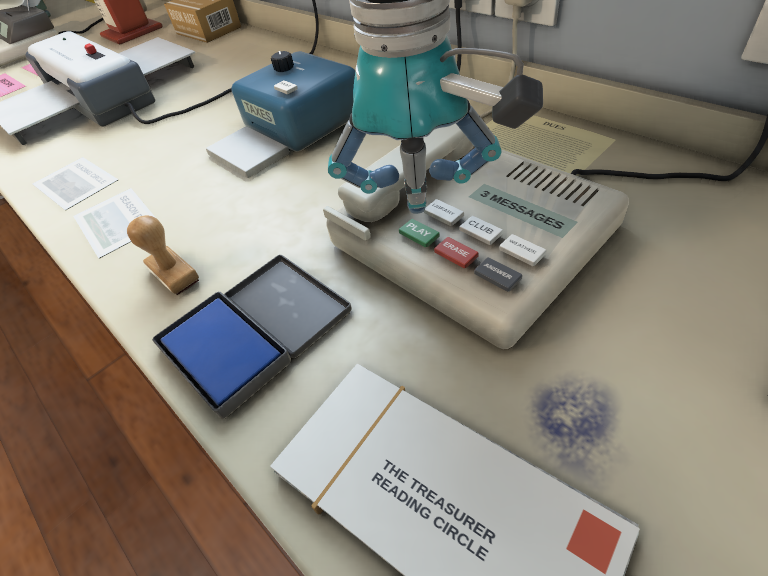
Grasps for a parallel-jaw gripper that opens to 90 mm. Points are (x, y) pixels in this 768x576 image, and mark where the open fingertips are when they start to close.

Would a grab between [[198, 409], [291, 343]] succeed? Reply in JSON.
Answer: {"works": true}

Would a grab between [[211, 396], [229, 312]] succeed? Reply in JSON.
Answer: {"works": false, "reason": "too_narrow"}

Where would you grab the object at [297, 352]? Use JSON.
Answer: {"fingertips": [[174, 381], [263, 323]]}

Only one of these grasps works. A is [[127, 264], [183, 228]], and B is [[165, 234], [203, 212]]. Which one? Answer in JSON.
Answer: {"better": "A", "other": "finger_hits_object"}

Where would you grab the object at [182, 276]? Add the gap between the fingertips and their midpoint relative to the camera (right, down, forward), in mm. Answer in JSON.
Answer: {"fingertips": [[129, 259], [177, 229]], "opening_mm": 52, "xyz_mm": [-224, -43, 453]}

